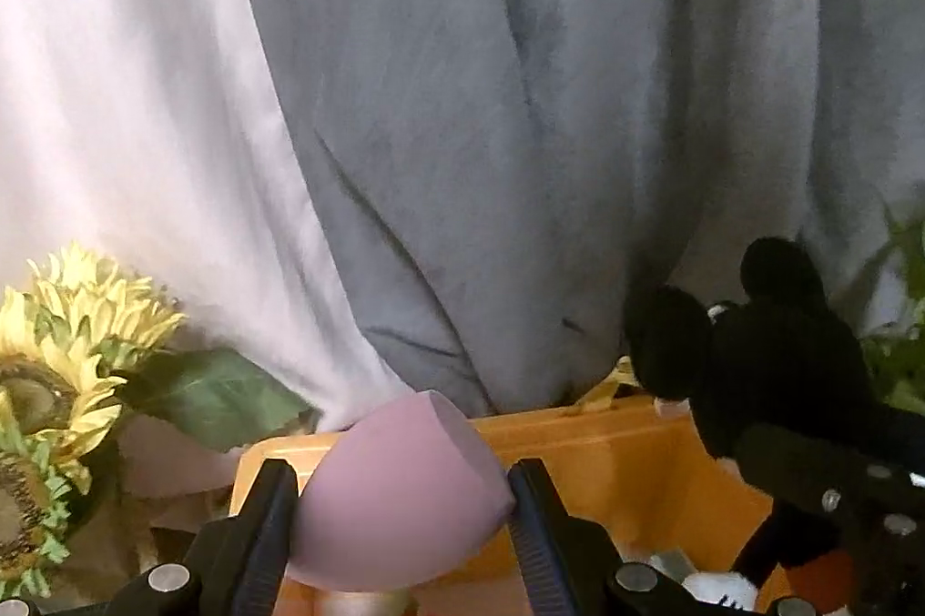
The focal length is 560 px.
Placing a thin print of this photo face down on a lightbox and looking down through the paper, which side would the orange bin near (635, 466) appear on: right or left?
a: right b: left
b: left
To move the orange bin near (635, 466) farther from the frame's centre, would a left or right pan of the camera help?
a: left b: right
a: left
